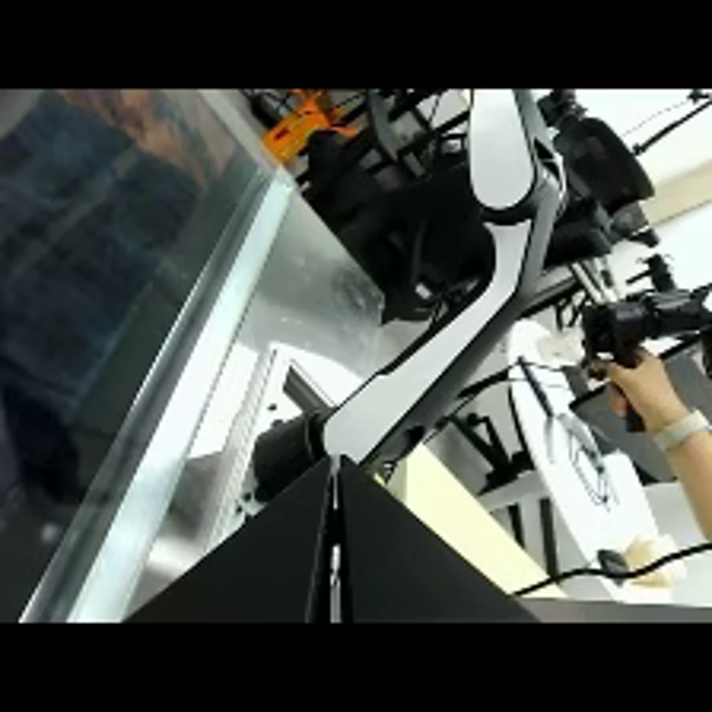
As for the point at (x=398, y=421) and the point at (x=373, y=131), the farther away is the point at (x=373, y=131).
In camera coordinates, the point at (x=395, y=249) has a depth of 195.2 cm.
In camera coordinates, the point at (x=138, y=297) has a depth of 75.8 cm.
